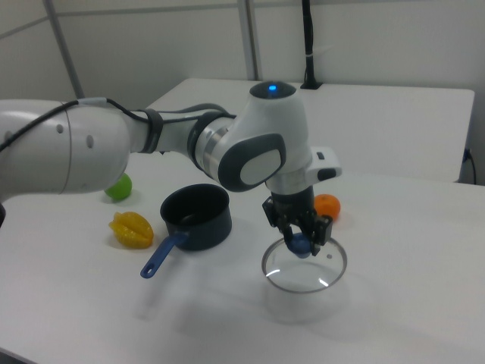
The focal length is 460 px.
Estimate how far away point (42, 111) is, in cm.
50.3
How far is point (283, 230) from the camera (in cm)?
88.8
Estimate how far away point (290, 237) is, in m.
0.918
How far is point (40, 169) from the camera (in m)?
0.496
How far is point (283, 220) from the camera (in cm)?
85.8
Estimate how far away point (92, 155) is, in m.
0.519
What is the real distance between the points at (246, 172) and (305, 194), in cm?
15.8
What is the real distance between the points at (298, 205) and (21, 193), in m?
0.438
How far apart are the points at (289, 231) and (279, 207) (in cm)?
11.9
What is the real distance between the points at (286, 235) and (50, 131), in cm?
52.3
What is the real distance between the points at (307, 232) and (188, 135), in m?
0.286
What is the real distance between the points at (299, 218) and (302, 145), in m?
0.164
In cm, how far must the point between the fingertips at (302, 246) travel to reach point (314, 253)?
3.7
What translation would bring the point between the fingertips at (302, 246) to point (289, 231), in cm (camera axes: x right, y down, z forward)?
-2.7, -3.0, 0.0
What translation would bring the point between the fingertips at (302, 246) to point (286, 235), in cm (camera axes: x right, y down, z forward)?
-3.3, -2.3, -0.6
